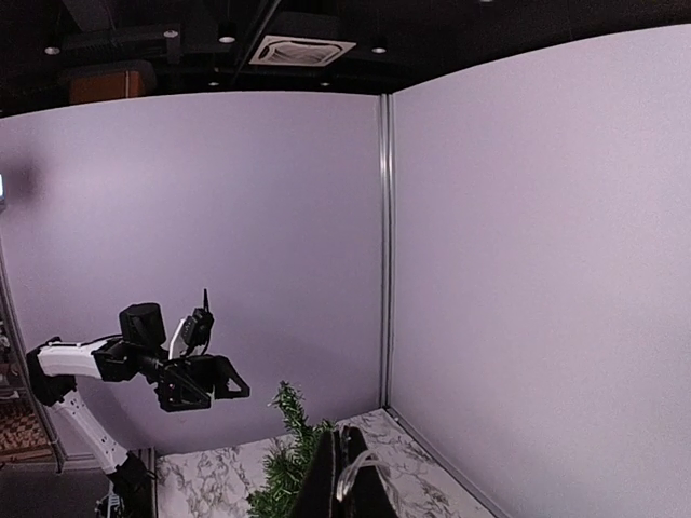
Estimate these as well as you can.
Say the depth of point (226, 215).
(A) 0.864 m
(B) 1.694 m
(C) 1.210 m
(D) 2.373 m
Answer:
A
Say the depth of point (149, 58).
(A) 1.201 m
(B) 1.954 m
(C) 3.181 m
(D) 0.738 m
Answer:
C
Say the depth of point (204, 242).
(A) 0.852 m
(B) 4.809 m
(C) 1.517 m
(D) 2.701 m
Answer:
A
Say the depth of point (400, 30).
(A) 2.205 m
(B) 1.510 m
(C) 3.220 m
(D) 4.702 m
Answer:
C
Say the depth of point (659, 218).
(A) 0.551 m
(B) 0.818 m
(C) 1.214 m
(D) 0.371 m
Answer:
D
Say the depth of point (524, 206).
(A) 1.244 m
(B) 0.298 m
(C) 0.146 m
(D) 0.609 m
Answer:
D
